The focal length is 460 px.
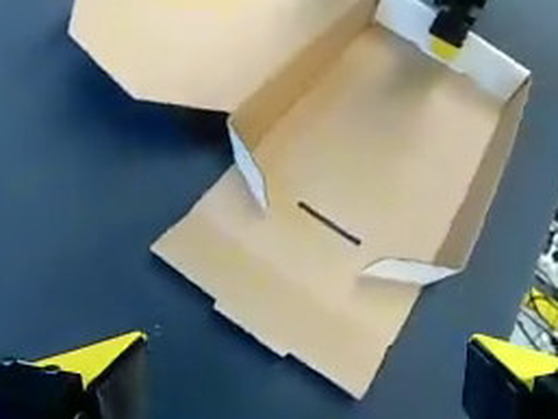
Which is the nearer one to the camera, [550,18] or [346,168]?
[346,168]

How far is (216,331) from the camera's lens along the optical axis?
0.773 feet

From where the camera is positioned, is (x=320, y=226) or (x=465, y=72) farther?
(x=465, y=72)

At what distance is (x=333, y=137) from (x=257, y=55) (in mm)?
76

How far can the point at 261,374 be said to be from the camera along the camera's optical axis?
22.9 centimetres

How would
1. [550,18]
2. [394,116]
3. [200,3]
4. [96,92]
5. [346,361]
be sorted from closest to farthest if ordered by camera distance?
[346,361], [200,3], [96,92], [394,116], [550,18]

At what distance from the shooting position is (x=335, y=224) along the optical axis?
0.273m

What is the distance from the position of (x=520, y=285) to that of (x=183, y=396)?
0.223m

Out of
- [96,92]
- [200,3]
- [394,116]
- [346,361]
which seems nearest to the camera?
[346,361]

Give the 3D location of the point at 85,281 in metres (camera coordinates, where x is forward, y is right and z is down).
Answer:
(0.235, -0.106, 0.040)

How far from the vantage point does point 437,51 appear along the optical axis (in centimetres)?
34.2

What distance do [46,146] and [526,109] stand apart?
37.9cm

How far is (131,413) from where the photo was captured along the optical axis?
0.116m

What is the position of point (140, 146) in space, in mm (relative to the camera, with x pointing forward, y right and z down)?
(276, -87, -38)

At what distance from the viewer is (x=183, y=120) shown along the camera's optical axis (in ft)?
0.950

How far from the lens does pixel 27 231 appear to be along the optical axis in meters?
0.240

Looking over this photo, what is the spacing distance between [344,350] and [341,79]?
0.193 meters

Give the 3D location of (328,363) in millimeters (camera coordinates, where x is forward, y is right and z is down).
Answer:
(235, 26, 83)

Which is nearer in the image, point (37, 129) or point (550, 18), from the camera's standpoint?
point (37, 129)

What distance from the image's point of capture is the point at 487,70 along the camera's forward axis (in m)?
0.329

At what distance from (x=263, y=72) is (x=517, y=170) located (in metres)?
0.208

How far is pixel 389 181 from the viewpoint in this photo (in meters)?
0.293

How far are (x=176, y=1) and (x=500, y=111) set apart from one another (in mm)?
264
